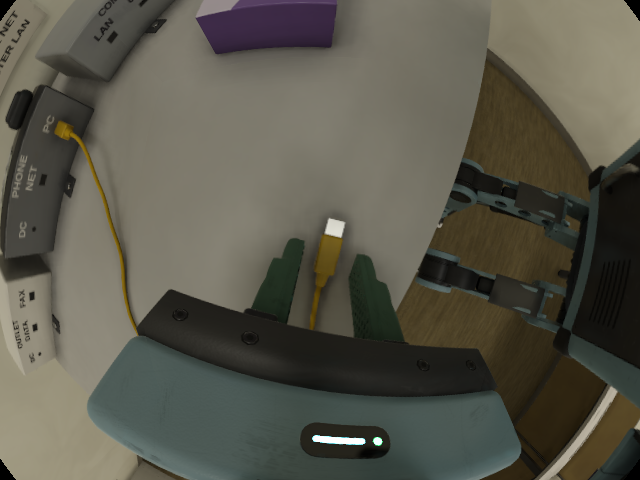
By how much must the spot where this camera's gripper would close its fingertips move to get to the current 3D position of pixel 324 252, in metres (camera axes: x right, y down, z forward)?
(-0.002, -0.004, 0.009)

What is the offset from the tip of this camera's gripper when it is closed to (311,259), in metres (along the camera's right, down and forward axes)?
(-0.011, 0.002, 0.022)

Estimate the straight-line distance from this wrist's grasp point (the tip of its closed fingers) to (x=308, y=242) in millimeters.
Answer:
28

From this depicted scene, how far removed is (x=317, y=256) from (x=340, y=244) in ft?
0.059

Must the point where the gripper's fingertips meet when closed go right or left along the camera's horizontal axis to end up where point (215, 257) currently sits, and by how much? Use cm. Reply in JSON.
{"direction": "left", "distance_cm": 8.7}

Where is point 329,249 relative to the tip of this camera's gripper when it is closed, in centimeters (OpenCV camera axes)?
(0.2, -0.6, 0.9)

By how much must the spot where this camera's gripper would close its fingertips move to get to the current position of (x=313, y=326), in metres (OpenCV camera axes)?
(-0.010, 0.054, 0.021)

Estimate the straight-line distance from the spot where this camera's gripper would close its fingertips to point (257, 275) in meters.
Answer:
0.059

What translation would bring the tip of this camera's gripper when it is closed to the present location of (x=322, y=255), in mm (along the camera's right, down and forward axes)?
(-3, -2, 9)

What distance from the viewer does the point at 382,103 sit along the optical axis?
0.168 m

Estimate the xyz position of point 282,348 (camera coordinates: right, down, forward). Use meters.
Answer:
(-0.010, 0.028, 0.055)

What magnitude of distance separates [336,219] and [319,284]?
4.8 cm

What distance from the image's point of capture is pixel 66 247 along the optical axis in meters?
0.162

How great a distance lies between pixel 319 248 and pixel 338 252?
14 mm

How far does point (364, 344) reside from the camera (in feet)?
0.205

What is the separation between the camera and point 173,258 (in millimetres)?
170

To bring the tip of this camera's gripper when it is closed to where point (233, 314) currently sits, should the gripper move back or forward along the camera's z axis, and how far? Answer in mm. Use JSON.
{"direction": "back", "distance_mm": 91}

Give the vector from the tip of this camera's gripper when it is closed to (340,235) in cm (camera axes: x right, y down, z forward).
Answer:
(0.9, -1.6, 1.1)

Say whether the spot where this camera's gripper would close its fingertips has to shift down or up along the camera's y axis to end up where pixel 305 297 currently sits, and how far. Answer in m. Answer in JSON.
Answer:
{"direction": "down", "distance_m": 0.031}

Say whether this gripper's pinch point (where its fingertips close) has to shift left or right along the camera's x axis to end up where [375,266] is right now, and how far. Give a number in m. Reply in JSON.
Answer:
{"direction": "right", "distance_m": 0.038}
